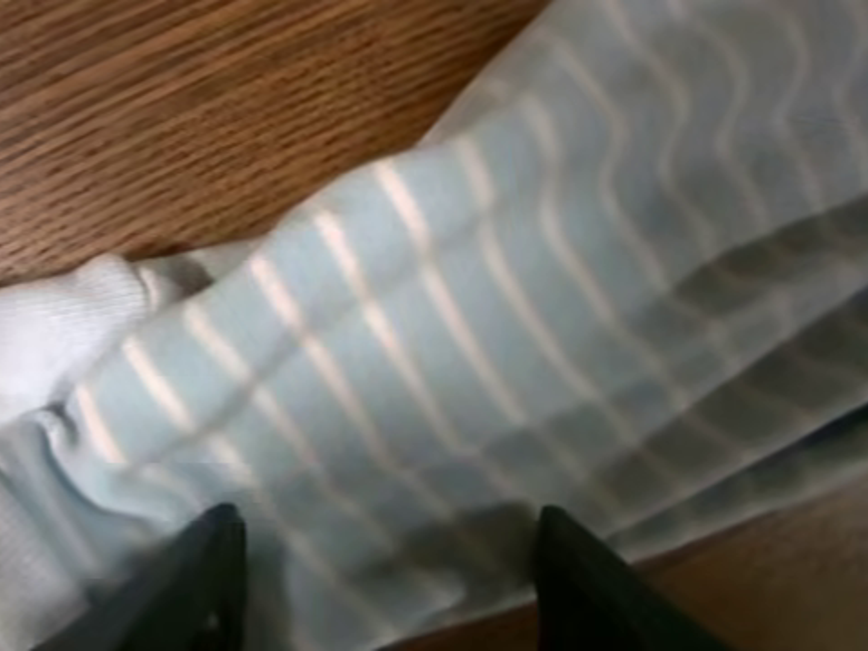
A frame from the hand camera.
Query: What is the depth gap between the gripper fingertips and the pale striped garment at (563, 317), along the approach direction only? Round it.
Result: 0.02 metres
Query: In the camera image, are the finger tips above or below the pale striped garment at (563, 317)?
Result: below
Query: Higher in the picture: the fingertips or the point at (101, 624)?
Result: the fingertips
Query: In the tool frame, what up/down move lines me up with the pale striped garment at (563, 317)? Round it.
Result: up 0.03 metres
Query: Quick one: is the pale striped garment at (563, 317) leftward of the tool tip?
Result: no
